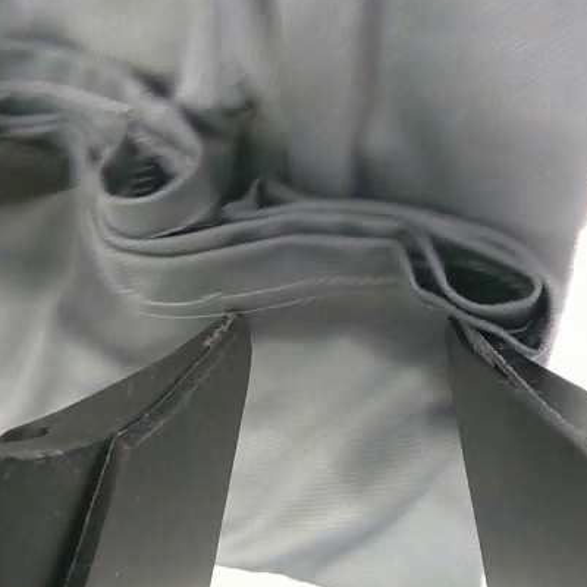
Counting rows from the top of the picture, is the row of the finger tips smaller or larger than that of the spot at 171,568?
smaller
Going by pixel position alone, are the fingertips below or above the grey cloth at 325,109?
below
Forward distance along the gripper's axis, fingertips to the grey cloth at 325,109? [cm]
2.8cm
